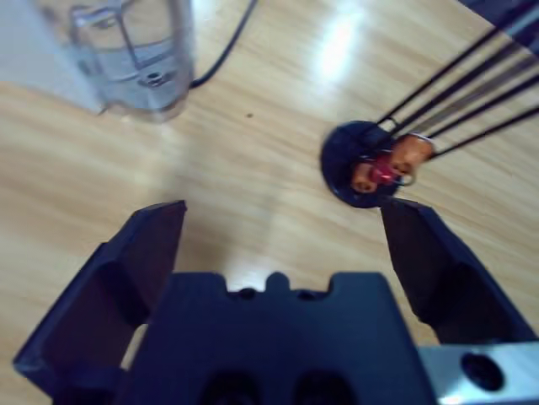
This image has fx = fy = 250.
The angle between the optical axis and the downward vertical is 16 degrees.
